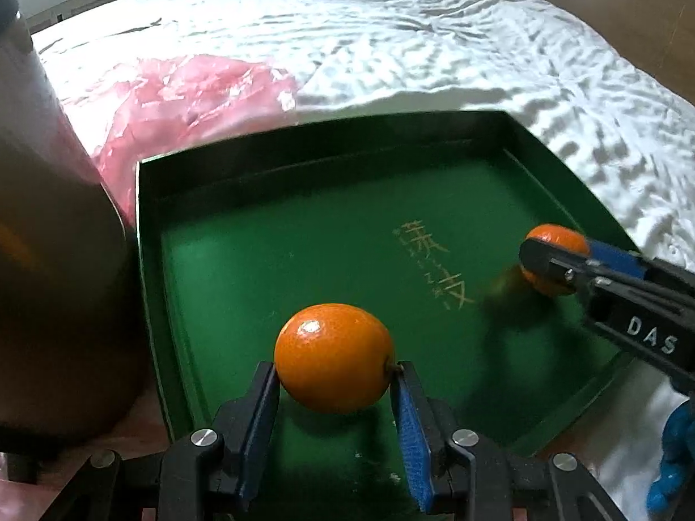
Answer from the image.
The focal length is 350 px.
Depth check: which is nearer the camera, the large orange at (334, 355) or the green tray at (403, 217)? The large orange
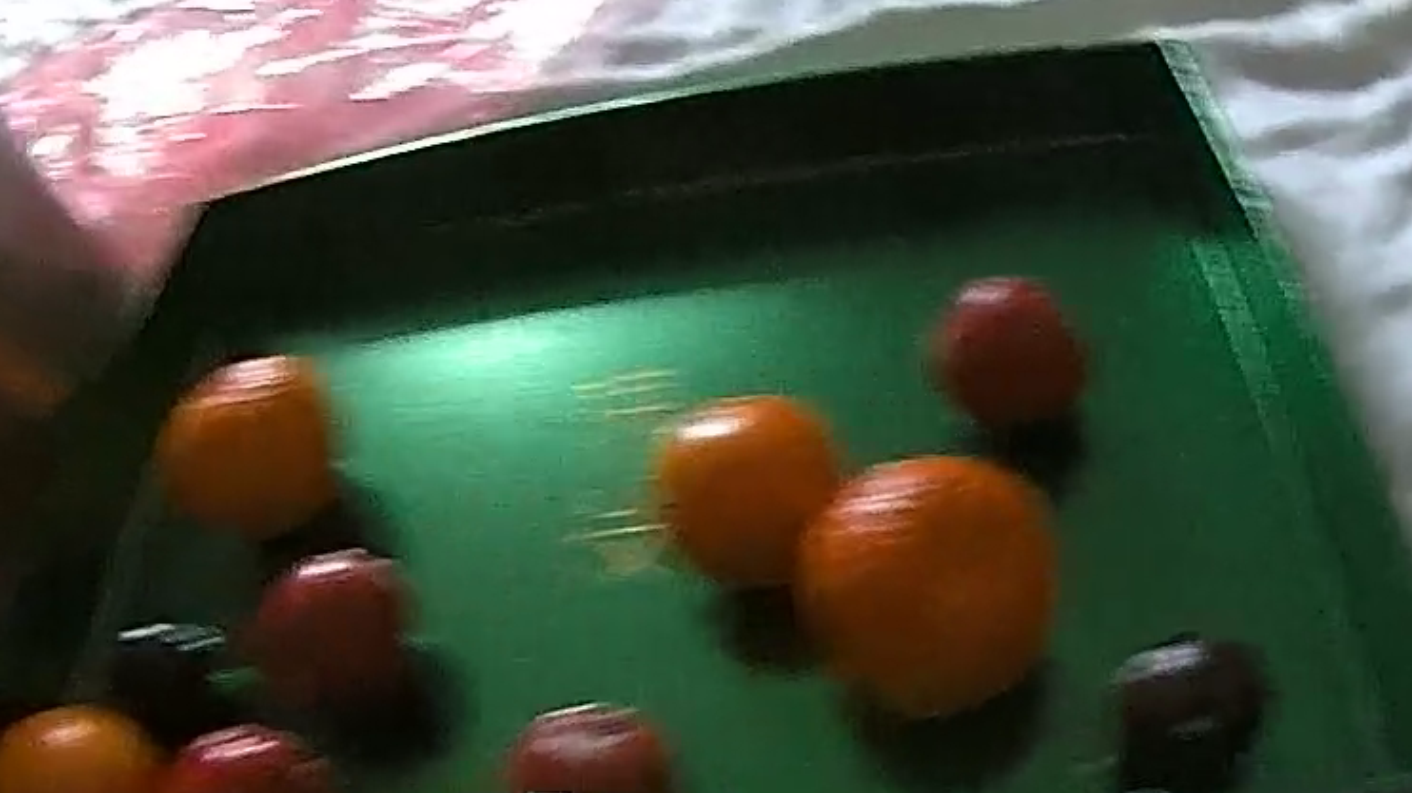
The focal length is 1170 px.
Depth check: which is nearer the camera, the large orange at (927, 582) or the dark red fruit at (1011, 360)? The large orange
